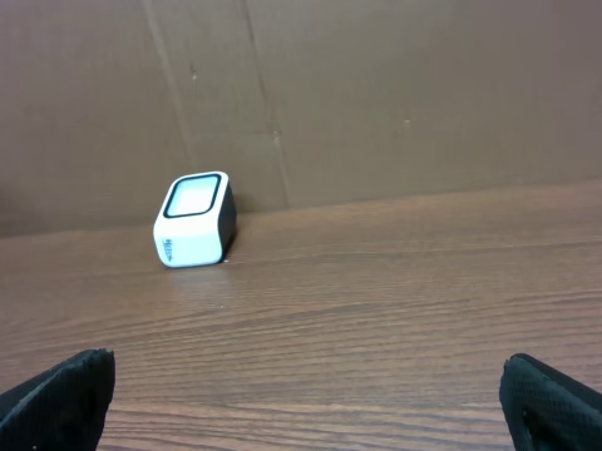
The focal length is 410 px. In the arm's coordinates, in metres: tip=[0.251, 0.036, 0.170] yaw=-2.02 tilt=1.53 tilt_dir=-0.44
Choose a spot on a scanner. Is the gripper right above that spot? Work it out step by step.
Scanner: at (195, 219)
Where the gripper would land: below the image
Gap right in the image ≈ -0.171 m
Gap up in the image ≈ 0.394 m
Image right, in the arm's axes = (cos(yaw), sin(yaw)) = (cos(-2.02), sin(-2.02)) = (-0.434, -0.901)
Image up, in the arm's axes = (-sin(yaw), cos(yaw)) = (0.901, -0.434)
Move = gap right × image right + gap up × image up = -0.171 × (-0.434, -0.901) + 0.394 × (0.901, -0.434) = (0.429, -0.017) m
New position = tip + move = (0.251, 0.036) + (0.429, -0.017) = (0.680, 0.019) m
Distance to move = √(0.429² + (-0.017)²) = 0.429 m
Lined up (within 0.02 m)? 0.429 ≥ 0.02, so no
